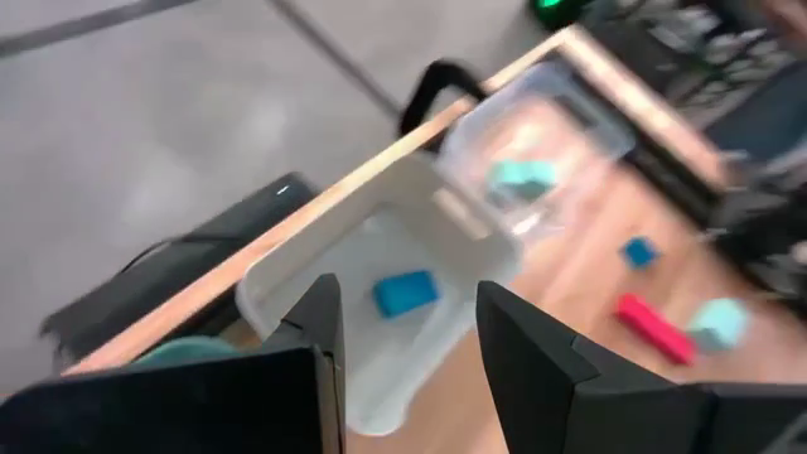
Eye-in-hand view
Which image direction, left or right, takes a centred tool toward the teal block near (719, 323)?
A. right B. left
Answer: A.
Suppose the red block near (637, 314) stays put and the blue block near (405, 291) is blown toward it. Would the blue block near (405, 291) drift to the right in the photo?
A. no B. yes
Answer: B.
